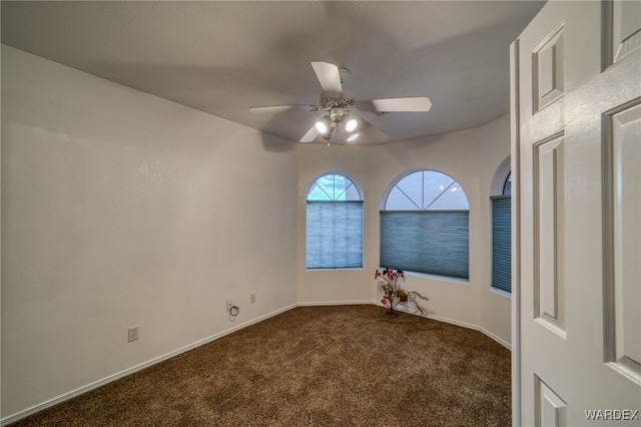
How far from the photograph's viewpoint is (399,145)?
387 cm

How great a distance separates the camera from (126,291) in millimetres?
2266

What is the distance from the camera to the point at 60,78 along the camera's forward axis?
6.37 ft

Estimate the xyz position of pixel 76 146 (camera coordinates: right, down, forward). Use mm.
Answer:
(-1899, -519, 2016)

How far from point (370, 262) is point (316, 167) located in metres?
1.70

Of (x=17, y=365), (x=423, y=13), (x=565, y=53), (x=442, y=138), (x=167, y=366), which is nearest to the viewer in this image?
(x=565, y=53)

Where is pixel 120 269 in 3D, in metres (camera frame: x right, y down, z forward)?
(-1.72, 0.48, 2.23)

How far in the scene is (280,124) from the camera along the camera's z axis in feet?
10.4

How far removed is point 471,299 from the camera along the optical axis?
329cm

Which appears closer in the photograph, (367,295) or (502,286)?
(502,286)

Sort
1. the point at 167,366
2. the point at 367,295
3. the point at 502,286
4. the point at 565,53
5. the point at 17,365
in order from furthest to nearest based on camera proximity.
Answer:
1. the point at 367,295
2. the point at 502,286
3. the point at 167,366
4. the point at 17,365
5. the point at 565,53

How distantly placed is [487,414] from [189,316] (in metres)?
2.71

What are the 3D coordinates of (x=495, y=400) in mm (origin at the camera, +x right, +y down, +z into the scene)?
(1327, 1418, 1965)

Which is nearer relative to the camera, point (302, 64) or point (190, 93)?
point (302, 64)

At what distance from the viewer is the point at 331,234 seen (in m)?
4.07

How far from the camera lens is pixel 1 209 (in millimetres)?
1716

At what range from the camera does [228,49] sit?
5.81 ft

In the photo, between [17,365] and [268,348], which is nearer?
[17,365]

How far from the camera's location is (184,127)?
2662 millimetres

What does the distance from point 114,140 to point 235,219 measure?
1374mm

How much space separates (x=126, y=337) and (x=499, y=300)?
378 centimetres

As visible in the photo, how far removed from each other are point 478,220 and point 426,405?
2236mm

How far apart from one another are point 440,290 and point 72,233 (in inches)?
156
